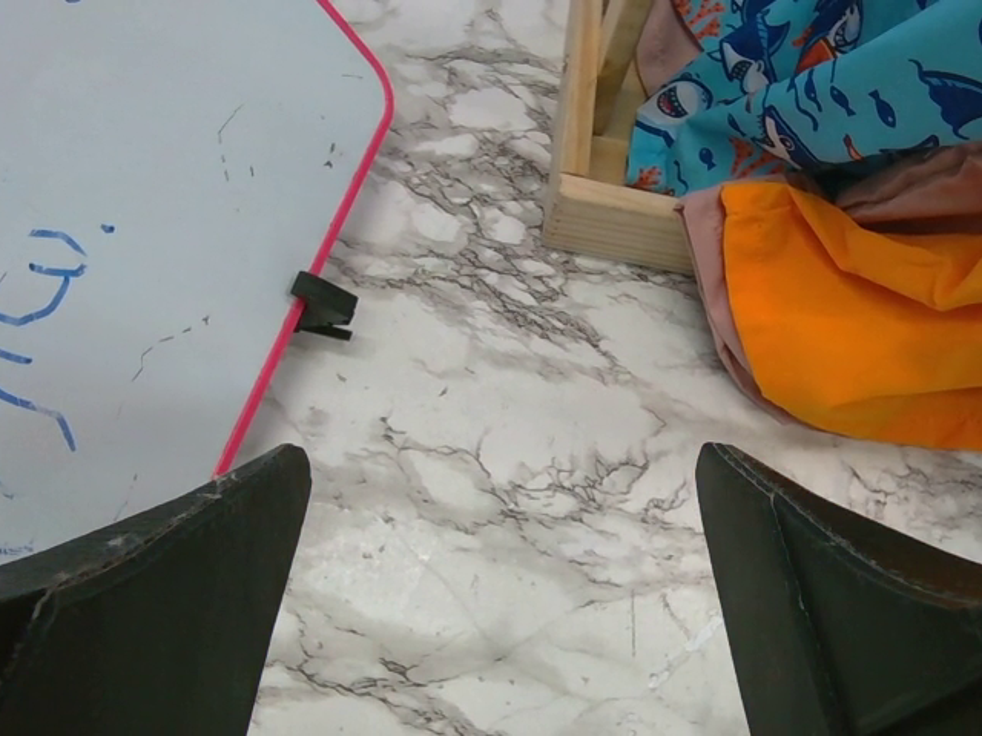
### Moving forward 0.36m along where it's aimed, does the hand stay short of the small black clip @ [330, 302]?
Nope.

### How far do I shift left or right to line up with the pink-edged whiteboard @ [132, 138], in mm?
Estimate: 157mm to the left.

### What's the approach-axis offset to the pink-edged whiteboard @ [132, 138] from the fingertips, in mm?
The pink-edged whiteboard @ [132, 138] is 166mm ahead.

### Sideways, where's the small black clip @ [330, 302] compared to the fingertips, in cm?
Just about 9.4cm to the left.

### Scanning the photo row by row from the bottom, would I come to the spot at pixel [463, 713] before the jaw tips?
Yep.

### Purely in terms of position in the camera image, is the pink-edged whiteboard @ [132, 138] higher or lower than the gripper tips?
The pink-edged whiteboard @ [132, 138] is higher in the camera image.

